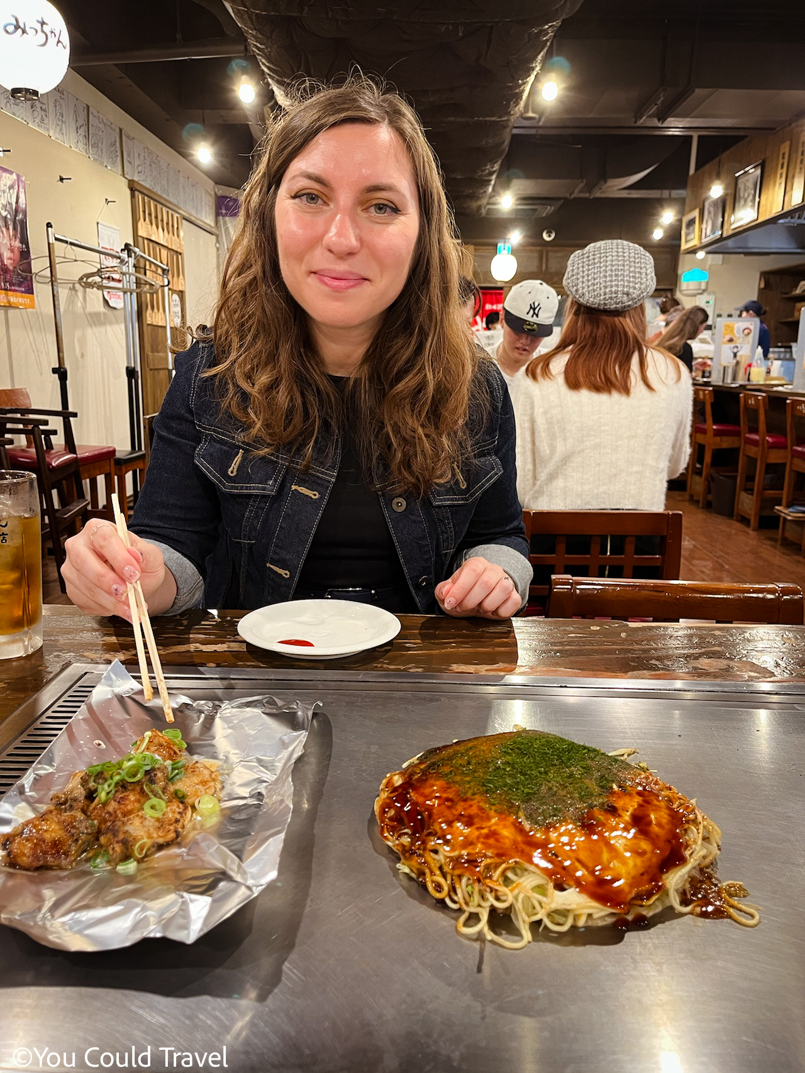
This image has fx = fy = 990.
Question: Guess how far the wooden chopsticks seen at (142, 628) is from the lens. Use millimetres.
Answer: 868

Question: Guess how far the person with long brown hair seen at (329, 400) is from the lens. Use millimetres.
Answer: 1134

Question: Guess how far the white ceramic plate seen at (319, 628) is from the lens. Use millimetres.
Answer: 939

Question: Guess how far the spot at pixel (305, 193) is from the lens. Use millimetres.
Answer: 1025

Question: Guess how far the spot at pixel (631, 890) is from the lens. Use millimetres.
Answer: 614

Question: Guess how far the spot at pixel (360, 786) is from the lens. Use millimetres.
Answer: 704

